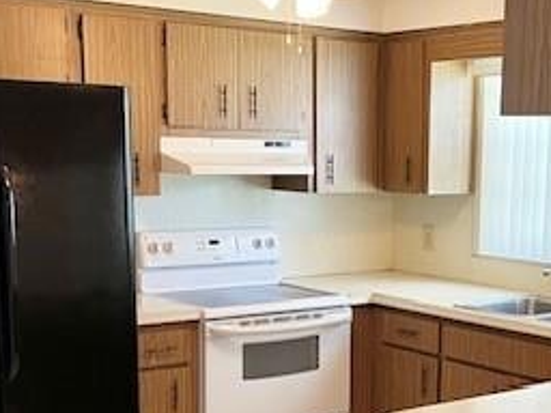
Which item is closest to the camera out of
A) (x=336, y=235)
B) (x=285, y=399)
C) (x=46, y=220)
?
(x=46, y=220)

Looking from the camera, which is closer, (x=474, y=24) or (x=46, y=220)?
(x=46, y=220)

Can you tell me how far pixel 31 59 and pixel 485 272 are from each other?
7.40 feet

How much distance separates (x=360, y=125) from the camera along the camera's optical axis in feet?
16.1

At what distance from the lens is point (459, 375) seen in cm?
404

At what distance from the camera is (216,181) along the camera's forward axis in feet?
15.7

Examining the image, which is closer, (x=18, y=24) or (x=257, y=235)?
(x=18, y=24)

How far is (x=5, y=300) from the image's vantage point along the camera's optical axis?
345 cm

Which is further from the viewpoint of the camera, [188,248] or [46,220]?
[188,248]

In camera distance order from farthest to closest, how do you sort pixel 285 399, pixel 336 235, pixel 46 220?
pixel 336 235 > pixel 285 399 > pixel 46 220

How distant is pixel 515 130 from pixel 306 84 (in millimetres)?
1004

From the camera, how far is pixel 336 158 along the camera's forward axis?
482 cm

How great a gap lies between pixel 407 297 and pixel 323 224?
92cm

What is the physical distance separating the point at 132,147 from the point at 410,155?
4.42ft

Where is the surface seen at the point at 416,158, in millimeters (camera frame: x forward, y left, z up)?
(4781, -668, 229)

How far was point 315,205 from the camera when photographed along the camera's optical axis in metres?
5.13

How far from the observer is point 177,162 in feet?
13.9

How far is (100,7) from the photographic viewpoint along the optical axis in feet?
13.7

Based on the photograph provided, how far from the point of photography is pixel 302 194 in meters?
5.05

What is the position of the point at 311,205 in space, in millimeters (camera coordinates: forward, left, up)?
(5114, -182, 3)

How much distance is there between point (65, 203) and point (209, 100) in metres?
1.07

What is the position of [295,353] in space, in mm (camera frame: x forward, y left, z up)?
(4249, -86, -622)

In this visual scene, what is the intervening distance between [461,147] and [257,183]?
39.2 inches
